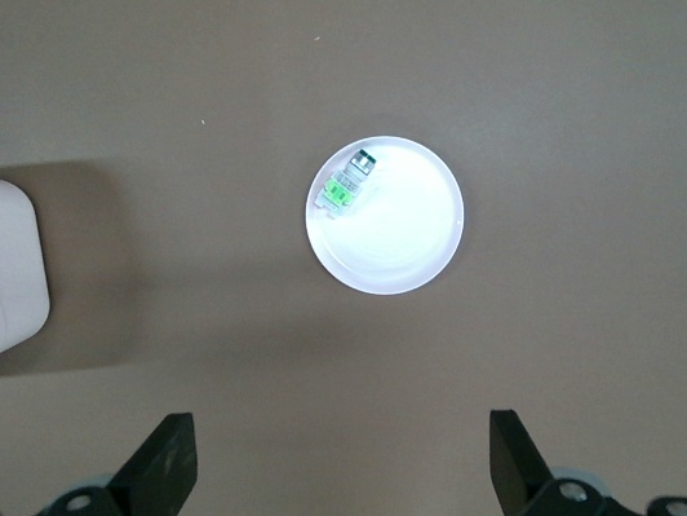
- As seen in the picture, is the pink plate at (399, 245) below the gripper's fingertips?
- No.
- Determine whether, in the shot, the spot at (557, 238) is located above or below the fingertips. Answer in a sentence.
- The spot at (557, 238) appears above the fingertips in the shot.
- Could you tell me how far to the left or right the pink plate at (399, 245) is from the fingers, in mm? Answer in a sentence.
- The off-center distance of the pink plate from the gripper centerline is 43mm right.
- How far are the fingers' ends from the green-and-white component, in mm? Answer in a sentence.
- The green-and-white component is located 423mm from the end effector's fingertips.
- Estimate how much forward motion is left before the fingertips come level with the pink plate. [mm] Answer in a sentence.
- Along the gripper's pointing direction, the pink plate lies ahead of the fingertips by 438mm.
